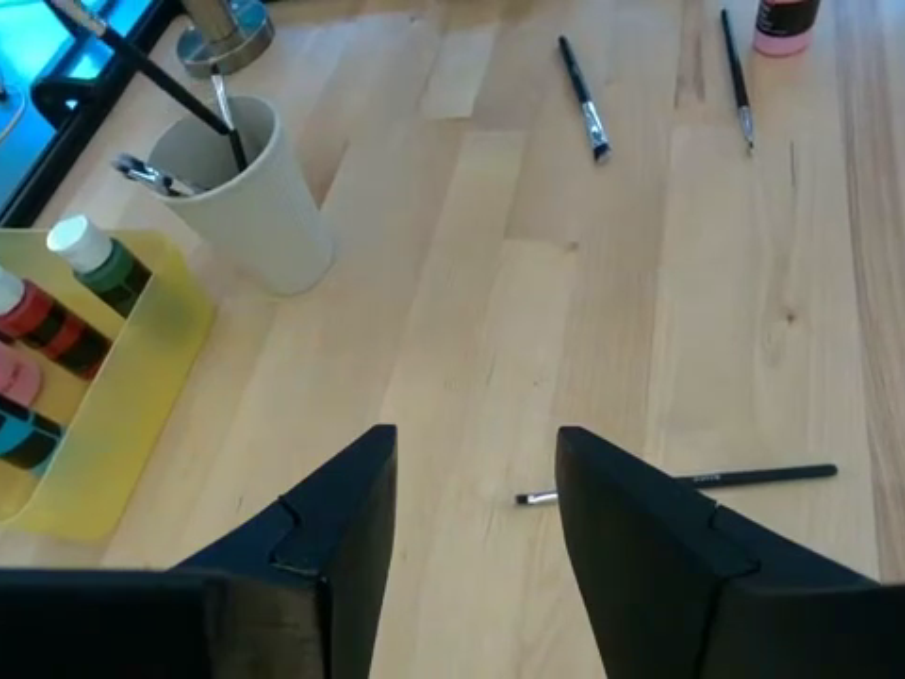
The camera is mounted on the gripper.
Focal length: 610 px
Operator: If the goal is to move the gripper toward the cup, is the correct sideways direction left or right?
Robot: left
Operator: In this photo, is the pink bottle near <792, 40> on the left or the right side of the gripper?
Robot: right
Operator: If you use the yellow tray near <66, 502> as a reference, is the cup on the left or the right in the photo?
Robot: right
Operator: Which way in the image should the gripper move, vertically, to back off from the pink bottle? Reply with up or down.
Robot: down
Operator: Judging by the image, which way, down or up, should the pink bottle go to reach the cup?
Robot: down
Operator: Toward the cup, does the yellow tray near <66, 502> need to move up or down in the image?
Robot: up
